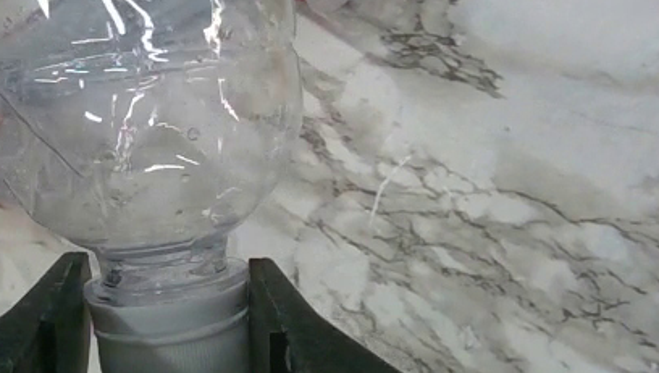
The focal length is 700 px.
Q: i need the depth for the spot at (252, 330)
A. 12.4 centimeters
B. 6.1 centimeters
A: A
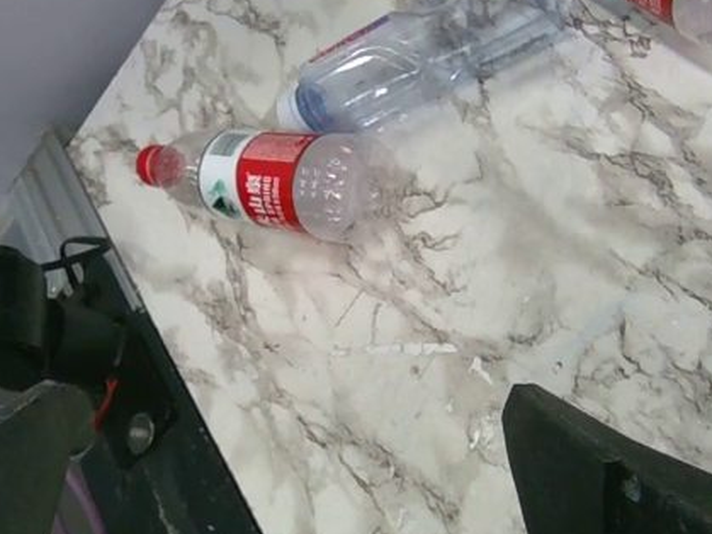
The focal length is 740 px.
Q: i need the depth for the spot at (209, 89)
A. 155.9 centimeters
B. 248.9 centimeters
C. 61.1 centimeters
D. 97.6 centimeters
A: C
